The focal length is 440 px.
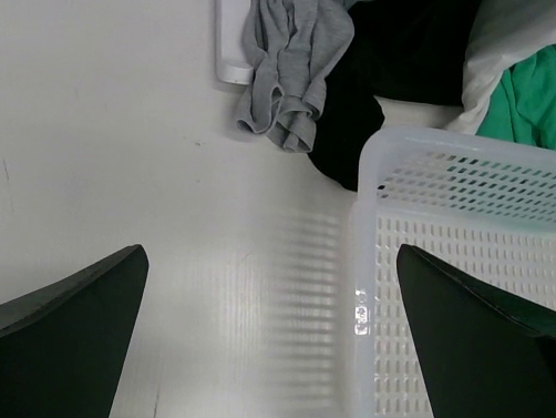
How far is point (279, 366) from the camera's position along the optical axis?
358mm

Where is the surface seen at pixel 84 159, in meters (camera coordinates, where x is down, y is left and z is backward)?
(-0.041, 0.157, -0.351)

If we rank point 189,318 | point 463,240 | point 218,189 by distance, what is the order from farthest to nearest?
point 463,240 → point 218,189 → point 189,318

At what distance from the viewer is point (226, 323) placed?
1.162 feet

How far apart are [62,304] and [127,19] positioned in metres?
0.359

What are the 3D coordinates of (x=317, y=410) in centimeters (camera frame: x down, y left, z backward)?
(16.6, -3.2, -35.9)

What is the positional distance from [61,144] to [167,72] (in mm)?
110

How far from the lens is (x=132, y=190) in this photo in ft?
1.166

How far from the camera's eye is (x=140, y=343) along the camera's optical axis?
334mm

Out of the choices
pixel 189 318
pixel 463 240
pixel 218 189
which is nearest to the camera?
pixel 189 318

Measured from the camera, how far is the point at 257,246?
0.374 m

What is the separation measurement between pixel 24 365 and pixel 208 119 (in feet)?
1.068

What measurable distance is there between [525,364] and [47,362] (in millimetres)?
91

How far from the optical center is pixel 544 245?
1.504 feet

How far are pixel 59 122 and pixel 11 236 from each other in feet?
0.321

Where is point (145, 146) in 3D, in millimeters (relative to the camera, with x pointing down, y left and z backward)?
(-52, 112, -366)

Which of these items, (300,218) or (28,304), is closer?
(28,304)

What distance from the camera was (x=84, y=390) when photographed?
104 millimetres

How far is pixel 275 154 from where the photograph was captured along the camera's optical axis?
1.300 ft

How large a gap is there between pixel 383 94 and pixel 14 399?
40.8cm

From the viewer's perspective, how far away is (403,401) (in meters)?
0.379

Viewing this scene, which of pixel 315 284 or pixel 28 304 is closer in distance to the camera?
pixel 28 304
